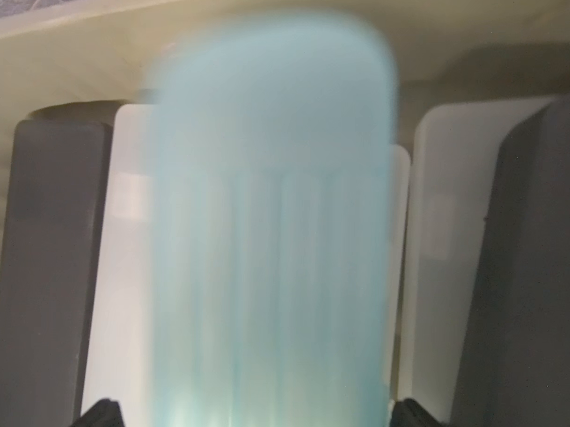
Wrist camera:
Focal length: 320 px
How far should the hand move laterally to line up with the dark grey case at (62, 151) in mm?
left: 96 millimeters
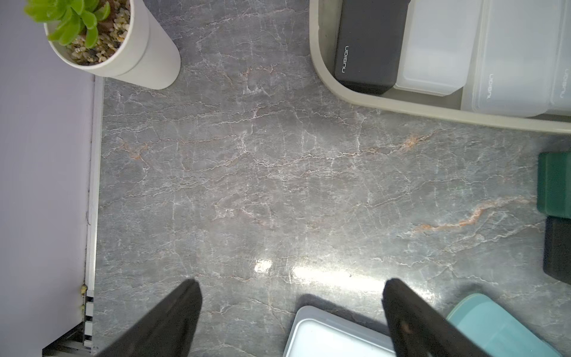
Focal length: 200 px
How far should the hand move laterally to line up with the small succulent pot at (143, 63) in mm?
left: 152 millimeters
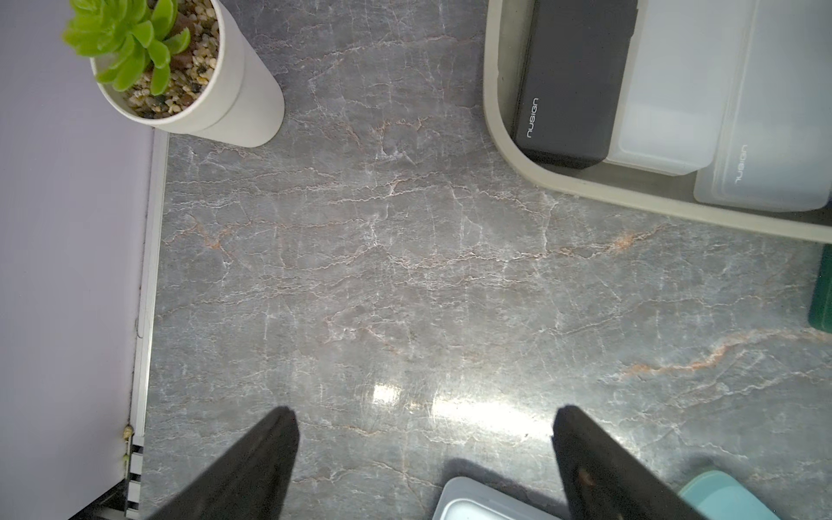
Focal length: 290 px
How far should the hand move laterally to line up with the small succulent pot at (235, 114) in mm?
left: 131 millimeters
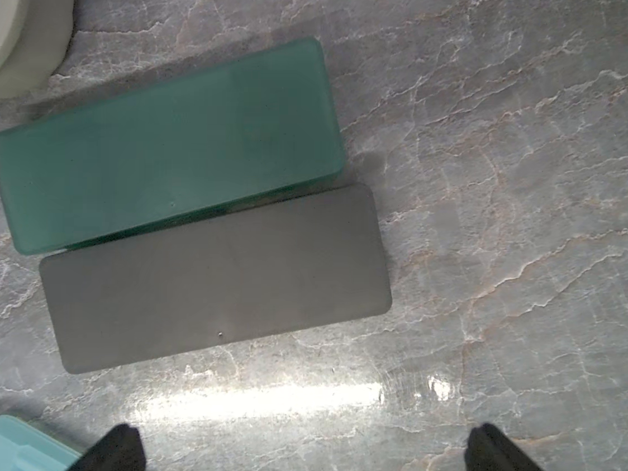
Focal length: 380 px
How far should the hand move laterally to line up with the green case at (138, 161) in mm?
left: 87 millimeters
